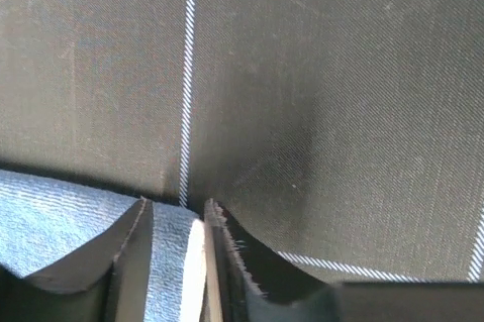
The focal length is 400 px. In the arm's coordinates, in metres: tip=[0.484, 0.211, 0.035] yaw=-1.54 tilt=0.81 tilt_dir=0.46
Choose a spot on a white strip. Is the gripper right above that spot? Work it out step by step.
White strip: pixel (478, 250)
Going straight down, the gripper lands at: (188, 202)
Offset right in the picture ≈ 0.099 m
Offset up in the picture ≈ -0.006 m
Picture right, in the arm's axes = (cos(yaw), sin(yaw)) = (cos(-1.54), sin(-1.54)) = (0.031, -1.000)
Picture up, in the arm's axes = (-sin(yaw), cos(yaw)) = (1.000, 0.031)
Move = offset right · picture right + offset up · picture up = 0.099 · (0.031, -1.000) + (-0.006) · (1.000, 0.031) = (-0.003, -0.099) m
New position = tip + move = (0.484, 0.211) + (-0.003, -0.099) = (0.481, 0.112) m
Distance to move = √((-0.003)² + (-0.099)²) = 0.099 m
Lined up (within 0.02 m)? 0.099 ≥ 0.02, so no
